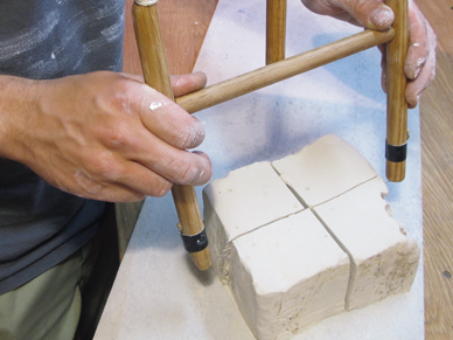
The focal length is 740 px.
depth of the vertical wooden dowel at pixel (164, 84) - 53.5 centimeters
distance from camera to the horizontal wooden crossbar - 58.8 centimeters
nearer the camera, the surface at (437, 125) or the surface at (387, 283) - the surface at (387, 283)
